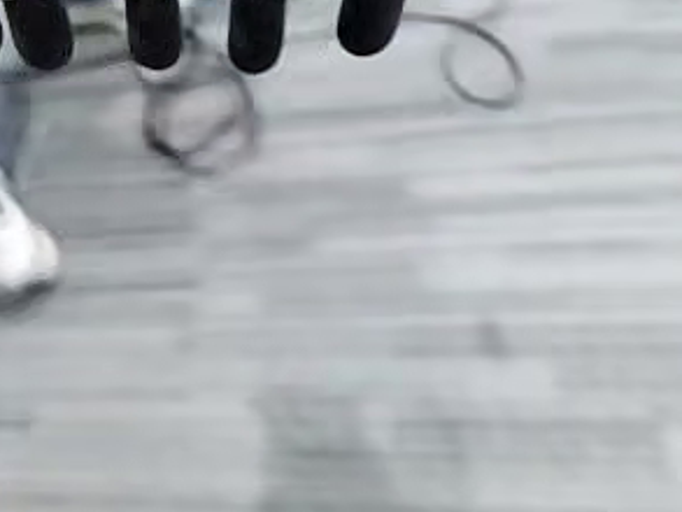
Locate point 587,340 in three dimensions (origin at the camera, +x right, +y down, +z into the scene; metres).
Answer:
(0.217, 0.074, 0.719)

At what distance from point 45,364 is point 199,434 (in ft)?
0.60

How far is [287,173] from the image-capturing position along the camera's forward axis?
835 mm

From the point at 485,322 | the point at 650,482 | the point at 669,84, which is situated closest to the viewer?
the point at 650,482

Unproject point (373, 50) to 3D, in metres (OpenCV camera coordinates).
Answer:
(0.008, -0.051, 0.181)

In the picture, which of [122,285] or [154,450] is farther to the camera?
[122,285]

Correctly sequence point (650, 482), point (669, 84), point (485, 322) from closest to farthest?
point (650, 482)
point (485, 322)
point (669, 84)

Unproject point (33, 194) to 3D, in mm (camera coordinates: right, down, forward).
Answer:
(-372, -73, 844)

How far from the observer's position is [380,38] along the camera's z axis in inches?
6.98

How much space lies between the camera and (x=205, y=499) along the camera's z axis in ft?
2.18

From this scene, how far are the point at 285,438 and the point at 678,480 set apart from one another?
31.6 cm

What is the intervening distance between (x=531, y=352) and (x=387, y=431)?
0.15 m

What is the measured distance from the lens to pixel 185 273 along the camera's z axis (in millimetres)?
777

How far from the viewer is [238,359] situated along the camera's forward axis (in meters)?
0.72

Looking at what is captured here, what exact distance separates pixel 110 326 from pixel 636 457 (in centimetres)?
49.1

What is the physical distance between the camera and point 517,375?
707 mm

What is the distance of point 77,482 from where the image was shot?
2.213 feet

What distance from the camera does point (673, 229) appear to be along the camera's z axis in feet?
2.54

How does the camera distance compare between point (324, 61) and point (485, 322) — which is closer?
point (485, 322)

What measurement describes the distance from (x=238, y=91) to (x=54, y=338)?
0.38m

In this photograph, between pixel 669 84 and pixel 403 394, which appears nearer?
pixel 403 394

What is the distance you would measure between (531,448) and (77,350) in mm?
438

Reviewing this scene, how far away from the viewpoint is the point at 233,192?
826 millimetres
